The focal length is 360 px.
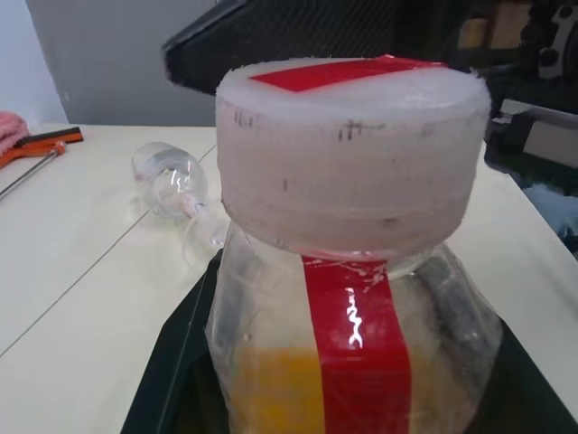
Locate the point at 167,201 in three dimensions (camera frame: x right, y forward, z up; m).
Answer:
(-0.111, 0.323, 0.016)

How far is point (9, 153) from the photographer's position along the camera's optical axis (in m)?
0.50

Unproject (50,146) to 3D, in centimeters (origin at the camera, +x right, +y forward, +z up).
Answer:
(-35.2, 51.7, 10.7)

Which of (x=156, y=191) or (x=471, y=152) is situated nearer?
(x=471, y=152)

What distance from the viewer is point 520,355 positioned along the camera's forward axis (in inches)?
2.53

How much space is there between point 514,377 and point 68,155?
600 mm

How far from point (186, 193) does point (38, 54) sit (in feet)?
1.91

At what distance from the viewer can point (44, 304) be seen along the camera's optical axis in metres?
0.27

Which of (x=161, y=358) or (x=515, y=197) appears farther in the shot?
(x=515, y=197)

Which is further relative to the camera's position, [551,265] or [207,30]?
[551,265]

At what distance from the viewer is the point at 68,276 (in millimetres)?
294

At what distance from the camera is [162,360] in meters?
0.06

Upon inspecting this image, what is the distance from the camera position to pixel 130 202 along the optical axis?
38.7 centimetres

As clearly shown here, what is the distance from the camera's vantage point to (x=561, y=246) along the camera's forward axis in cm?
30.5

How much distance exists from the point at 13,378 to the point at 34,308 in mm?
61

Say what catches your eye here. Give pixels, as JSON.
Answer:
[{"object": "pale cap", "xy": [348, 146]}]

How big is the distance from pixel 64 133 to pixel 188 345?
0.61 m

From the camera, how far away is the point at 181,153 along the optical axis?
34.4 cm
